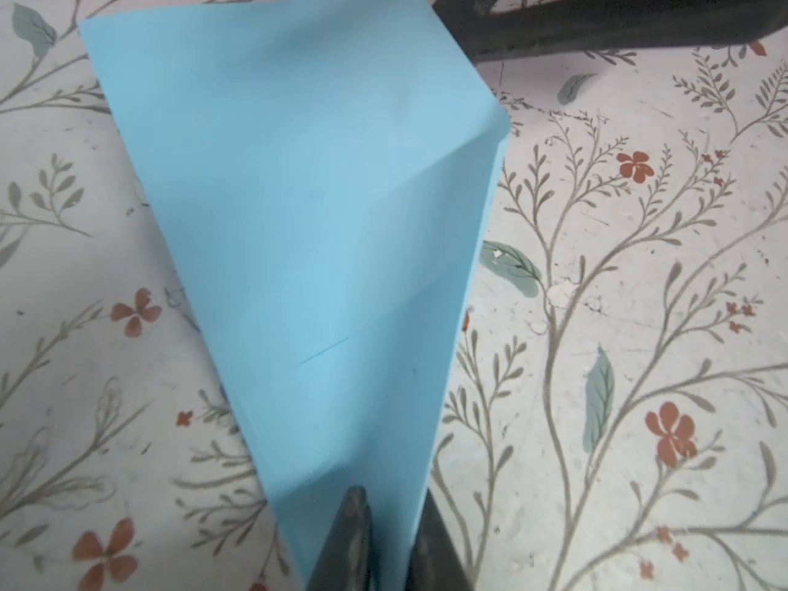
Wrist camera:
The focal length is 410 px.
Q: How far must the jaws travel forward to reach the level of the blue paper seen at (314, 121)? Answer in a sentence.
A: For the fingertips to be even with the blue paper seen at (314, 121), the arm must advance 2.9 inches.
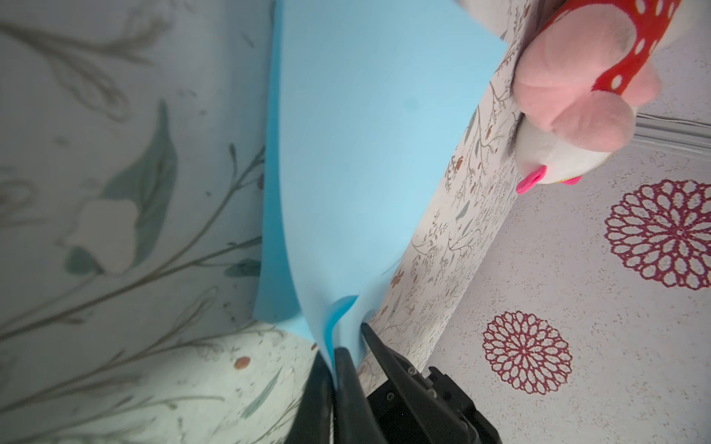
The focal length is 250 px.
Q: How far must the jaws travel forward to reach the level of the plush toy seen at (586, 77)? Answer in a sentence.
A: For the fingertips to be even with the plush toy seen at (586, 77), the arm must advance 4.4 inches.
